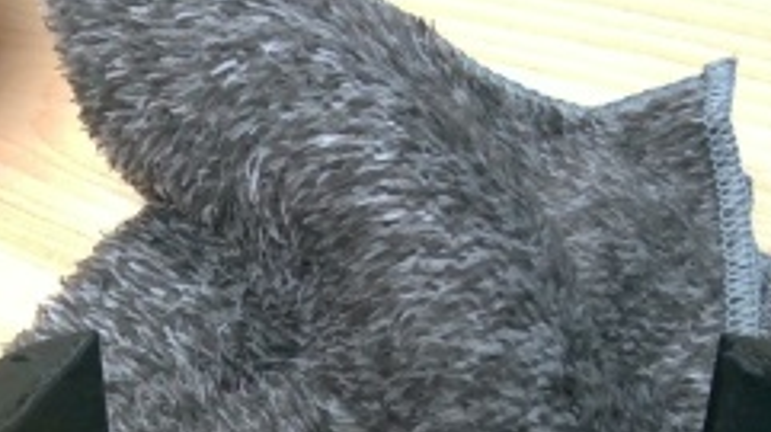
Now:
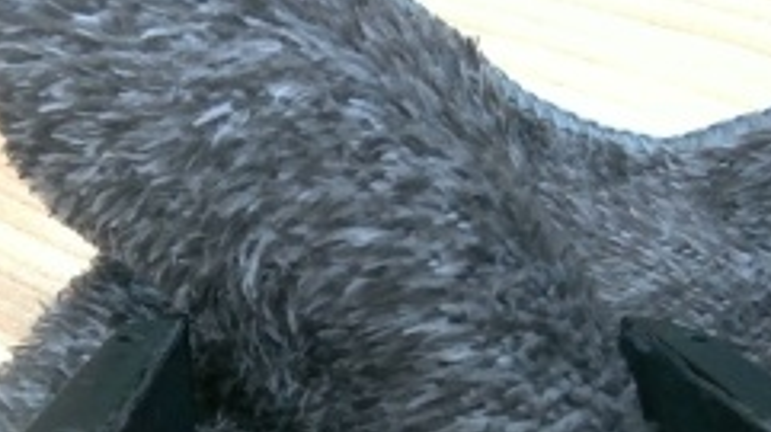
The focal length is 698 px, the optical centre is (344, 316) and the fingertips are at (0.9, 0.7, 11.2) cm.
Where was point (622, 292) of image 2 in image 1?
[562, 209]
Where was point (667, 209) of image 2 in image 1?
[593, 157]
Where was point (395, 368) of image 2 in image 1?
[355, 234]
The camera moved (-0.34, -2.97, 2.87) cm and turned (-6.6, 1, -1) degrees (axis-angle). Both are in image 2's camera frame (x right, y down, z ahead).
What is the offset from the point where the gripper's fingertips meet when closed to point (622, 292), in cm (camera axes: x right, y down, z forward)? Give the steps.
Same point in image 1: (562, 209)
Lens distortion: small
Corrected for the turn = (562, 209) rotated by (6.6, -1, 1) degrees = (556, 130)
Disparity in y = 130 - 292 = -162 px
Pixels from centre = 130 - 316 = -186 px
Depth = (focal length · move down - pixels from centre · move ahead) / disparity = (698 · (-2.97) - (-186) · 2.87) / (-162) = (-2073.06 - (-533.82)) / (-162) = -1539.24 / (-162) = 9.5 cm
Right of the camera = (x - centre x) · depth / focal length = (622 - 344) · 9.5 / 698 = 3.8 cm
Down from the camera = (y - centre y) · depth / focal length = (292 - 316) · 9.5 / 698 = -0.3 cm
From the fingertips = (right, down, depth) - fingertips = (3.8, -0.3, 9.5) - (0.9, 0.7, 11.2) = (2.9, -1.0, -1.7) cm
Between the fingers? maybe
